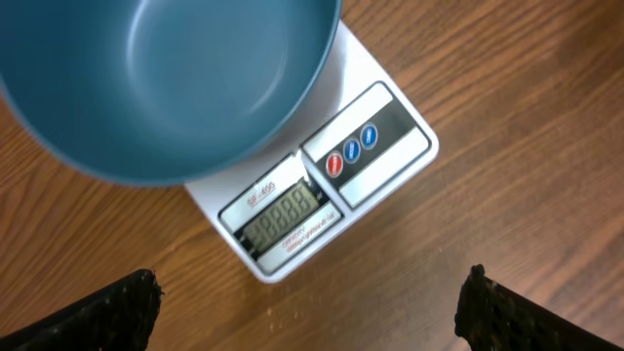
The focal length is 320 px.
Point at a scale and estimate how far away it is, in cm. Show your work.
Location: (366, 146)
Opposite edges: (220, 235), (394, 85)
Size in pixels = √((394 − 220)² + (235 − 85)²) = 230 px
Physical size ≈ 15.1 cm
Depth = focal length × physical size ÷ size in pixels = 320 × 15.1 ÷ 230 = 21.0 cm
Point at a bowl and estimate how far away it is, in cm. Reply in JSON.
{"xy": [167, 79], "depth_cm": 20.2}
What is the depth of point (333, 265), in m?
0.224
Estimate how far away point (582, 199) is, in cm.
20.4
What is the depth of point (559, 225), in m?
0.205
